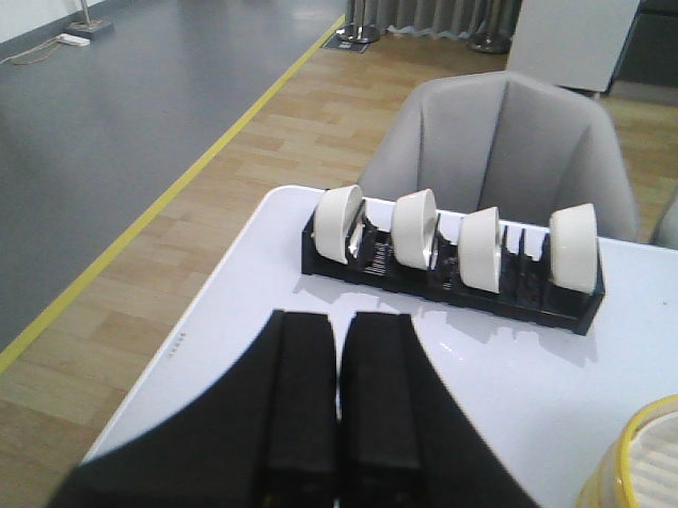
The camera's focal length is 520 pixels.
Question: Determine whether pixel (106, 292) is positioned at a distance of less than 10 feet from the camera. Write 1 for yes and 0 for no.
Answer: 1

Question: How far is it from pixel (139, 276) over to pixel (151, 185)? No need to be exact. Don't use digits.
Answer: Two feet.

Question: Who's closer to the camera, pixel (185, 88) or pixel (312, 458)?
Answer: Pixel (312, 458).

